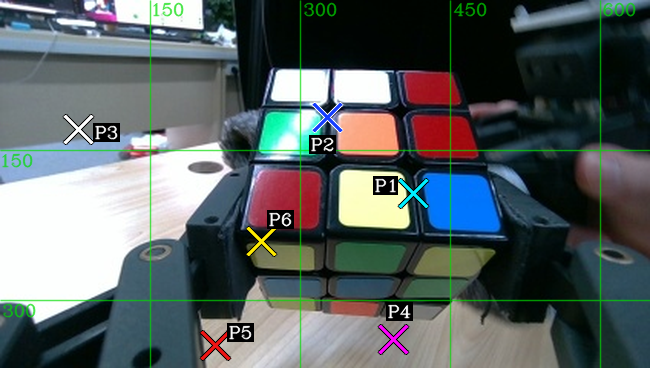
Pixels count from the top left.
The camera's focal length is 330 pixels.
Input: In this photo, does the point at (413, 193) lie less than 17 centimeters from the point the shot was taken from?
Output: yes
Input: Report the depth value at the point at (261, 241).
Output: around 7.4 centimeters
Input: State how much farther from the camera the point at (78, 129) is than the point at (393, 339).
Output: around 113.1 centimeters
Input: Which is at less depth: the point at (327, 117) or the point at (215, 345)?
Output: the point at (327, 117)
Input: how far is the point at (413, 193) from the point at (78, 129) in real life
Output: around 167.6 centimeters
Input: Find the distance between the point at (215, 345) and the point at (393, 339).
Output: around 12.3 centimeters
